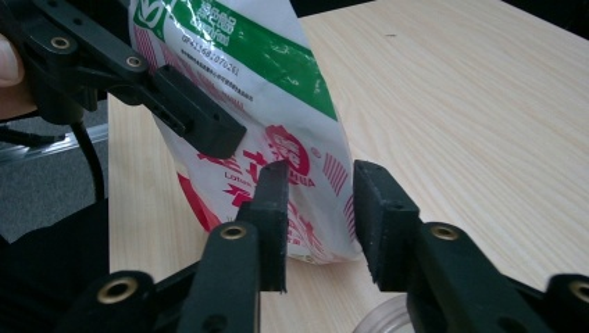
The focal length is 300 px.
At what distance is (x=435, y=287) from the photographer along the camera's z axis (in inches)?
2.36

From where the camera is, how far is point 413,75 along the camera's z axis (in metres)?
0.362

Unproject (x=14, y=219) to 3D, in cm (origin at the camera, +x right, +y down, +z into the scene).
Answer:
(-99.8, 19.2, 107.2)

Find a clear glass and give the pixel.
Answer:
(389, 319)

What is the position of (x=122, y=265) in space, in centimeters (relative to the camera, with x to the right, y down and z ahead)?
(-12.9, 7.5, 22.6)

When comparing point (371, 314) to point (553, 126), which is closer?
point (371, 314)

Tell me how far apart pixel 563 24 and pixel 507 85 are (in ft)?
4.203

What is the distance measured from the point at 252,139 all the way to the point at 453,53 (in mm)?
366

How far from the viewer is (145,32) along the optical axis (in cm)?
12.7

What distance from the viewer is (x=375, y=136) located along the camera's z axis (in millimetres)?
299

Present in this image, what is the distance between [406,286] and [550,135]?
12.28 inches

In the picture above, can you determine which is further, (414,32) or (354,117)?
(414,32)

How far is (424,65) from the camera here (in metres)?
0.374

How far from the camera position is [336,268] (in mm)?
217

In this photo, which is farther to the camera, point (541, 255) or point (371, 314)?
point (541, 255)

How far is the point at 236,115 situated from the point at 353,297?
14.9 centimetres

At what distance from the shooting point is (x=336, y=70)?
37.6 cm

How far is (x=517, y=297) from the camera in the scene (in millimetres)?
51
